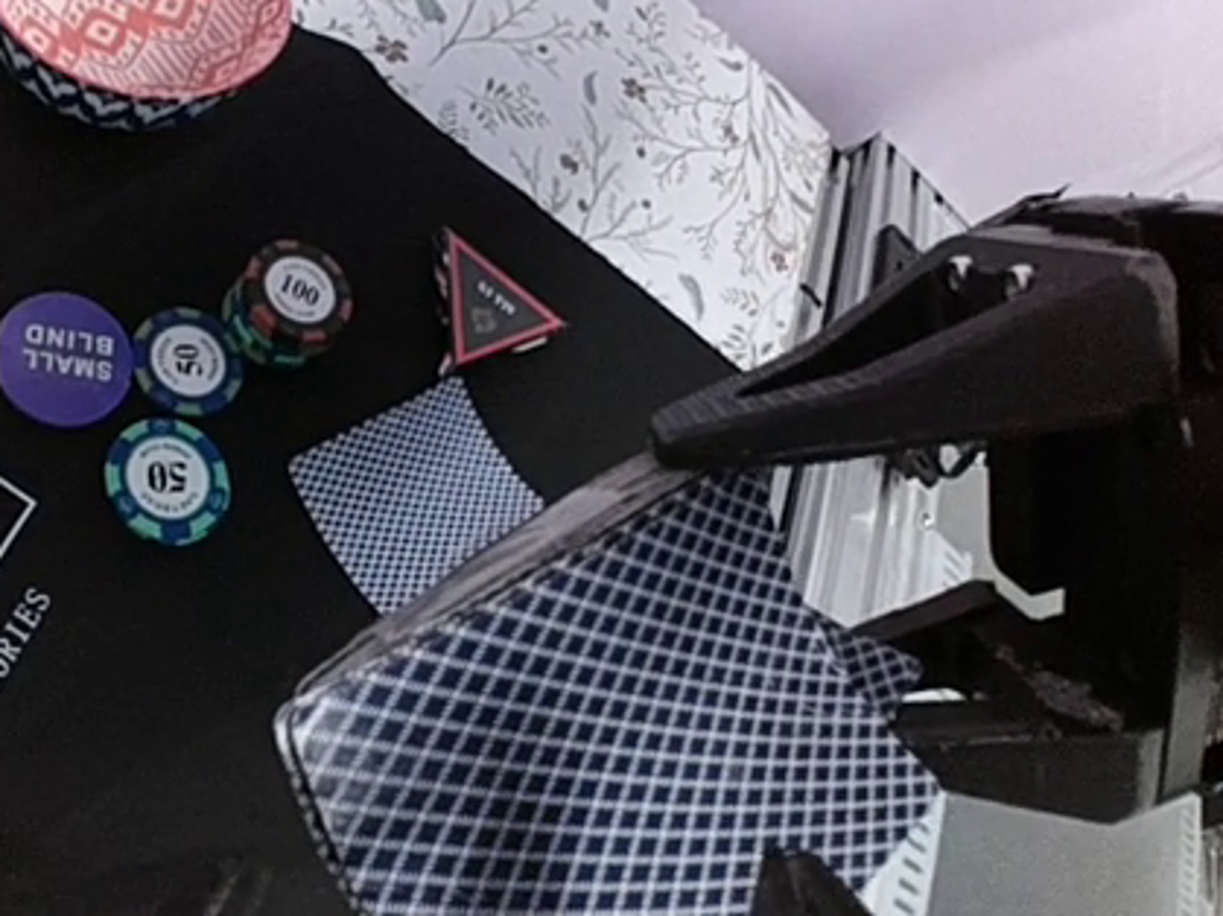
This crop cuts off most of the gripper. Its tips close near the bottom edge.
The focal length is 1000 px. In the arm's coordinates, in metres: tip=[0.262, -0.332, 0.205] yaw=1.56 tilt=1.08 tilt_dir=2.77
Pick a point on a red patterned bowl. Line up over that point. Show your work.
Red patterned bowl: pixel (135, 1)
Spot straight below the gripper: (473, 903)
Gap right in the picture ≈ -0.059 m
Gap up in the picture ≈ 0.313 m
Picture right, in the arm's axes = (cos(yaw), sin(yaw)) = (cos(1.56), sin(1.56)) = (0.011, 1.000)
Picture up, in the arm's axes = (-sin(yaw), cos(yaw)) = (-1.000, 0.011)
Move = gap right × picture right + gap up × picture up = -0.059 × (0.011, 1.000) + 0.313 × (-1.000, 0.011) = (-0.314, -0.056) m
Goal = tip + move = (0.262, -0.332) + (-0.314, -0.056) = (-0.052, -0.388) m
Length of the move = √((-0.314)² + (-0.056)²) = 0.319 m
Lined up to begin with (within 0.02 m)? 0.319 ≥ 0.02, so no
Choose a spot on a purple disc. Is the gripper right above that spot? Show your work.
Purple disc: pixel (59, 351)
Spot straight below the gripper: (473, 903)
Gap right in the picture ≈ -0.045 m
Gap up in the picture ≈ 0.159 m
Picture right, in the arm's axes = (cos(yaw), sin(yaw)) = (cos(1.56), sin(1.56)) = (0.011, 1.000)
Picture up, in the arm's axes = (-sin(yaw), cos(yaw)) = (-1.000, 0.011)
Move = gap right × picture right + gap up × picture up = -0.045 × (0.011, 1.000) + 0.159 × (-1.000, 0.011) = (-0.159, -0.043) m
Goal = tip + move = (0.262, -0.332) + (-0.159, -0.043) = (0.103, -0.375) m
Length of the move = √((-0.159)² + (-0.043)²) = 0.165 m
Lined up (within 0.02 m)? 0.165 ≥ 0.02, so no
